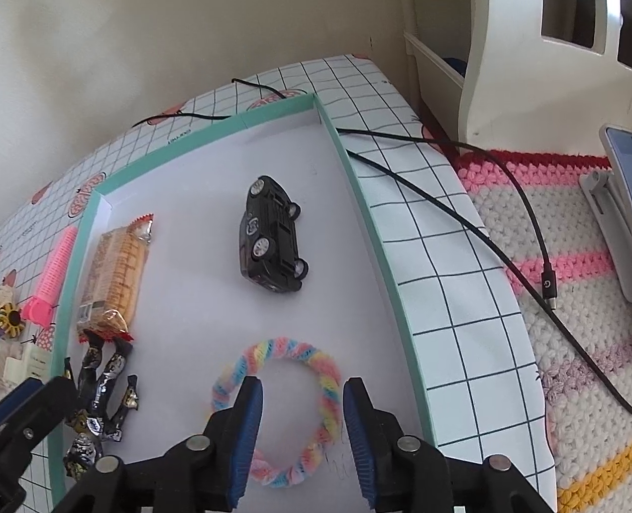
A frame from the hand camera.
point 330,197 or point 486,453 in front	point 486,453
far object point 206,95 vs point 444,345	point 206,95
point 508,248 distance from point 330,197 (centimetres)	12.3
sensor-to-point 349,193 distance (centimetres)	20.0
